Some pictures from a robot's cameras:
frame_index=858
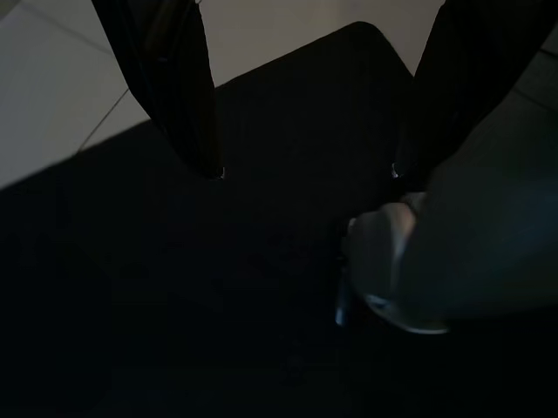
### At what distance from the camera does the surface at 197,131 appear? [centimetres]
8.4

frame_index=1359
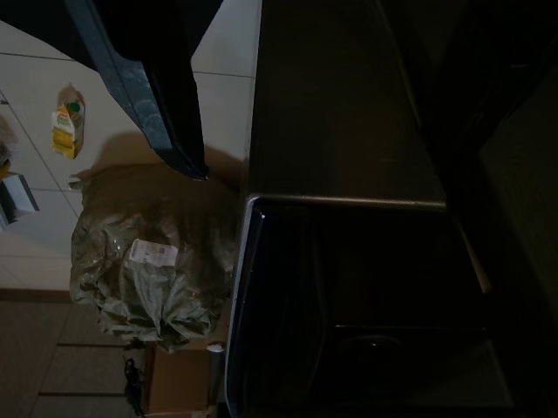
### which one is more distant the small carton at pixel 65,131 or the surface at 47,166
surface at 47,166

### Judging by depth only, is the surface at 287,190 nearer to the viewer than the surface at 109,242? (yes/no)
yes

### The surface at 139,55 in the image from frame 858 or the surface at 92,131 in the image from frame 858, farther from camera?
surface at 92,131 in the image from frame 858

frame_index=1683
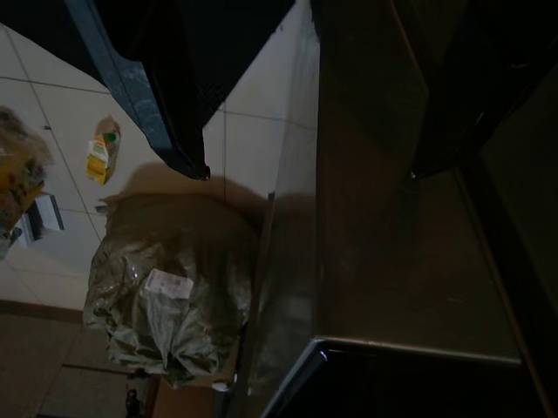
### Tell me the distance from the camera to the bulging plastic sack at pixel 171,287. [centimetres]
94.8

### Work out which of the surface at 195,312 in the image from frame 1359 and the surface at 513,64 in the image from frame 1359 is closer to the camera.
surface at 513,64 in the image from frame 1359

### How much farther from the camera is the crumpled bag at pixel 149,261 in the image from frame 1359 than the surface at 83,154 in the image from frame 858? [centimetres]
37.2

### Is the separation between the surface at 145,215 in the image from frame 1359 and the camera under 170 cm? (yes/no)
yes

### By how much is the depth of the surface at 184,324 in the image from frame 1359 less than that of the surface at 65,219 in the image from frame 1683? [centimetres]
27.5

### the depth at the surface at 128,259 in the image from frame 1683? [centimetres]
95.8

